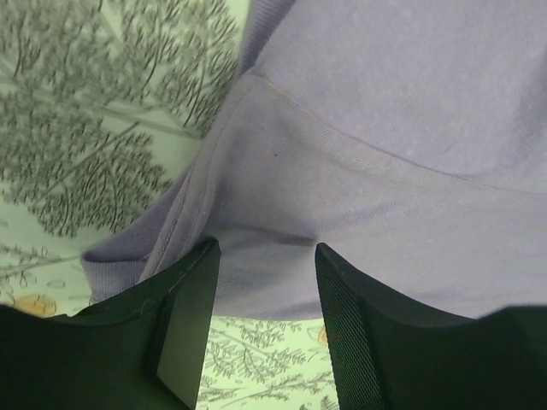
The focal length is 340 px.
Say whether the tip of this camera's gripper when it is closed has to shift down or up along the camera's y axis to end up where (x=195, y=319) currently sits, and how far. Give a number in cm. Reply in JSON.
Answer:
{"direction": "down", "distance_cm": 1.8}

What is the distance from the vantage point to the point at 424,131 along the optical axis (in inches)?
5.30

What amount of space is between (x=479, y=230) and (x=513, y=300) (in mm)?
95

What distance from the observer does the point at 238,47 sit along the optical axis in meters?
0.105

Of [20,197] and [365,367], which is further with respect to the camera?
[20,197]

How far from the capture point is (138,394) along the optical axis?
0.222 feet

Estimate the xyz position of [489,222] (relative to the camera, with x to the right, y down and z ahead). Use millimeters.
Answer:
(117, 8, 175)

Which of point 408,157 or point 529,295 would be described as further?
point 529,295

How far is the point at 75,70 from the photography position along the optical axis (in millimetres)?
100

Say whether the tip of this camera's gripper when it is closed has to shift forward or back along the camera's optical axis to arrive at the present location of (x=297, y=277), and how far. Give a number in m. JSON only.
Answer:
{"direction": "forward", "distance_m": 0.022}

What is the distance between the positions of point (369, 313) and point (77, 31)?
0.108 meters

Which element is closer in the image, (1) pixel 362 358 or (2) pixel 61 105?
(1) pixel 362 358

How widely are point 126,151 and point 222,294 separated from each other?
0.085 meters

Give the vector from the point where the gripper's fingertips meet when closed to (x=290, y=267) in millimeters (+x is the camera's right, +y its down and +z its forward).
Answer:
(13, 11, 16)

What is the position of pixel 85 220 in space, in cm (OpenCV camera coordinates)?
(-7.2, 0.5, 13.1)

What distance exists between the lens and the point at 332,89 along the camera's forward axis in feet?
0.388

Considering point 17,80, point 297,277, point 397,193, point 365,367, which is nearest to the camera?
point 365,367

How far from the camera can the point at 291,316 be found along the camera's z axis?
192 mm

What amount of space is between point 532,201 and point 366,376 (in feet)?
0.508

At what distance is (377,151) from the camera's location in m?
0.135

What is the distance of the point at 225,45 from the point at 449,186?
0.383ft

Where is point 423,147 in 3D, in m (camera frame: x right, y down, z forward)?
(0.065, -0.025, 0.139)

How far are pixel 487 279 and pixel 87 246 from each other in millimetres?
226

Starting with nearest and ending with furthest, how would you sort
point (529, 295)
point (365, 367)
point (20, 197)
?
1. point (365, 367)
2. point (20, 197)
3. point (529, 295)

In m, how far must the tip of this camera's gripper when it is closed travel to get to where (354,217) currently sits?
0.044

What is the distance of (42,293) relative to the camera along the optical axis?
149 millimetres

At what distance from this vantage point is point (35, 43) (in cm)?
9.5
